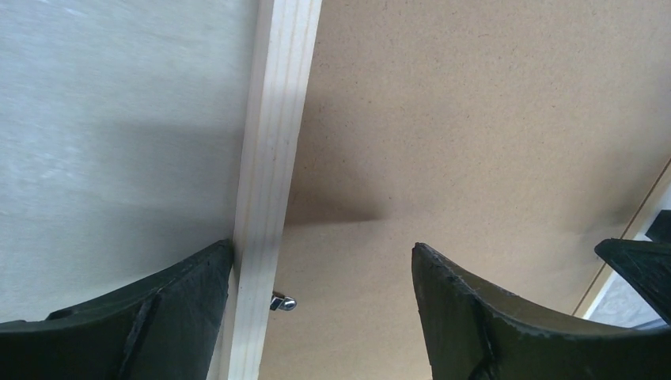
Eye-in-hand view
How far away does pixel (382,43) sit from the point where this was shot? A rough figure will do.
Roughly 0.13 metres.
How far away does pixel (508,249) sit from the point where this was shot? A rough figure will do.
Roughly 0.24 metres.
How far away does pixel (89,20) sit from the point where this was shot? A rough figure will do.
Roughly 0.10 metres.
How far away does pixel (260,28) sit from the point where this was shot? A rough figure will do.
Roughly 0.11 metres.
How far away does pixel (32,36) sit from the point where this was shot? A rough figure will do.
Roughly 0.09 metres.
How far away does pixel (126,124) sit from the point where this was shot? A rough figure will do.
Roughly 0.11 metres.
